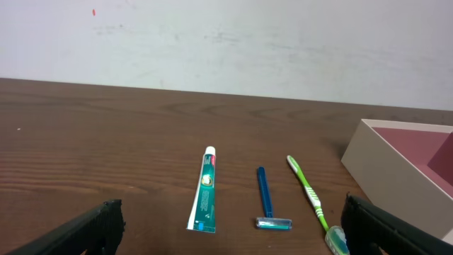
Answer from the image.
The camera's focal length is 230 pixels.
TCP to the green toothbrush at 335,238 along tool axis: 11.1 centimeters
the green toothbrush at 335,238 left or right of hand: right
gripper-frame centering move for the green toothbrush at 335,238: right: 12.5 centimeters / down: 15.9 centimeters
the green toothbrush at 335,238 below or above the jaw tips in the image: below
